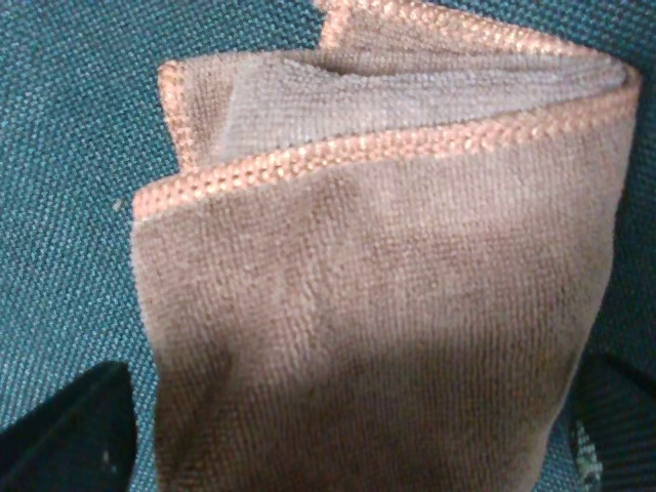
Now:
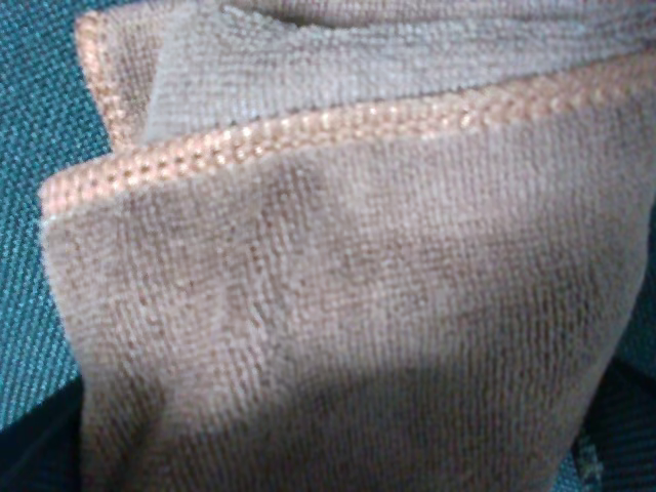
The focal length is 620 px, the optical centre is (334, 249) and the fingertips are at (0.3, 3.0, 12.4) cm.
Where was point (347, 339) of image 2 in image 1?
[375, 313]
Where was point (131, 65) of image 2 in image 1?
[202, 103]
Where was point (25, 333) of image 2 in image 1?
[91, 328]
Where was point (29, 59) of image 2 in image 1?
[114, 98]
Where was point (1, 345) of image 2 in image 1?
[69, 339]
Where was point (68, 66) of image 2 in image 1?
[146, 103]
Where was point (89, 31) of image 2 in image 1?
[170, 76]
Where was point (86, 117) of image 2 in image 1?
[158, 145]
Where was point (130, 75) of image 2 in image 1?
[201, 111]
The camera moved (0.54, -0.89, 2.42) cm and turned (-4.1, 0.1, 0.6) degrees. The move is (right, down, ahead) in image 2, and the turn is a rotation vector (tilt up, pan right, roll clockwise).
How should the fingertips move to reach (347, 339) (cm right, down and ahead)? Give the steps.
In image 1: (375, 313)
Lens distortion: small
Corrected for the turn = (375, 313) rotated by (4.1, -0.1, -0.6) degrees = (374, 268)
Shift in y = 268 - 339 = -71 px
Pixels from centre = 268 - 249 = 19 px
Depth = (focal length * move down - pixels from centre * move ahead) / shift = (620 * (-0.89) - 19 * 2.42) / (-71) = (-551.8 - 45.98) / (-71) = -597.78 / (-71) = 8.4 cm
Right of the camera = (x - centre x) * depth / focal length = (347 - 334) * 8.4 / 620 = 0.2 cm
Down from the camera = (y - centre y) * depth / focal length = (339 - 249) * 8.4 / 620 = 1.2 cm
Offset = (right, down, depth) - fingertips = (0.2, 1.2, 8.4) - (0.3, 3.0, 12.4) = (-0.1, -1.8, -4.0) cm
Would closing now pinch that exact spot? no
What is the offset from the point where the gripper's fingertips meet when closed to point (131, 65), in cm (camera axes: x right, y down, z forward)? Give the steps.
In image 1: (202, 103)
Lens distortion: small
Corrected for the turn = (202, 103) rotated by (4.1, -0.1, -0.6) degrees = (196, 57)
Shift in x = 196 - 131 = 65 px
Pixels from centre = 196 - 334 = -138 px
Depth = (focal length * move right - pixels from centre * move ahead) / shift = (620 * 0.54 - (-138) * 2.42) / 65 = (334.8 - (-333.96)) / 65 = 668.76 / 65 = 10.3 cm
Right of the camera = (x - centre x) * depth / focal length = (131 - 334) * 10.3 / 620 = -3.4 cm
Down from the camera = (y - centre y) * depth / focal length = (65 - 249) * 10.3 / 620 = -3.1 cm
Offset = (right, down, depth) - fingertips = (-3.4, -3.1, 10.3) - (0.3, 3.0, 12.4) = (-3.7, -6.1, -2.1) cm
Would closing now pinch that exact spot? no
